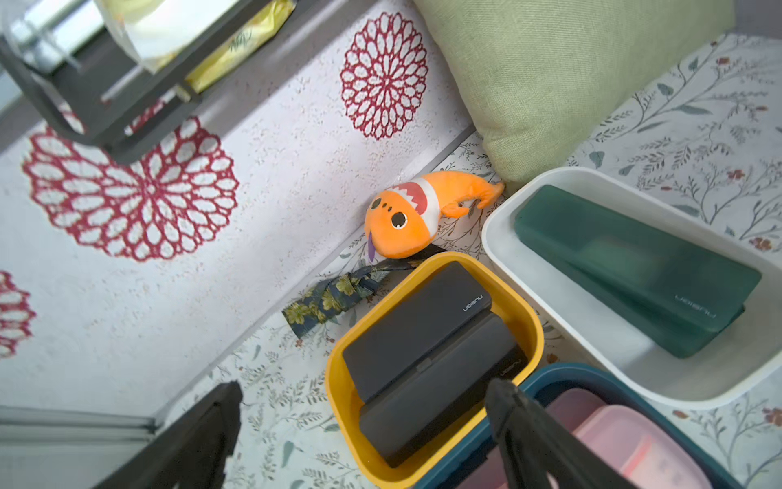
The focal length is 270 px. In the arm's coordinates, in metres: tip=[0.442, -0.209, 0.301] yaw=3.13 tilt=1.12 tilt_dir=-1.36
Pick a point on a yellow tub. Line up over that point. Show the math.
Yellow tub: pixel (338, 393)
Going straight down, the gripper lands at: (470, 426)
Gap right in the image: about -0.154 m
Gap up in the image: about 0.036 m
Image right, in the arm's axes = (cos(yaw), sin(yaw)) = (cos(3.13), sin(3.13)) = (-1.000, 0.012)
Image up, in the arm's axes = (-sin(yaw), cos(yaw)) = (-0.012, -1.000)
Move = gap right * image right + gap up * image up = -0.154 * (-1.000, 0.012) + 0.036 * (-0.012, -1.000) = (0.154, -0.038) m
New position = tip + move = (0.442, -0.209) + (0.154, -0.038) = (0.596, -0.247) m
Length of the move = sqrt(0.154^2 + (-0.038)^2) = 0.159 m
Lined up already (within 0.02 m)? 0.159 >= 0.02, so no
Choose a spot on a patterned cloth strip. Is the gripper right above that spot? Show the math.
Patterned cloth strip: pixel (338, 291)
Going straight down, the gripper lands at: (470, 426)
Gap right in the image: about -0.171 m
Gap up in the image: about 0.173 m
Image right, in the arm's axes = (cos(yaw), sin(yaw)) = (cos(3.13), sin(3.13)) = (-1.000, 0.012)
Image up, in the arm's axes = (-sin(yaw), cos(yaw)) = (-0.012, -1.000)
Move = gap right * image right + gap up * image up = -0.171 * (-1.000, 0.012) + 0.173 * (-0.012, -1.000) = (0.169, -0.175) m
New position = tip + move = (0.442, -0.209) + (0.169, -0.175) = (0.611, -0.384) m
Length of the move = sqrt(0.169^2 + (-0.175)^2) = 0.243 m
Lined up (within 0.02 m)? 0.243 >= 0.02, so no
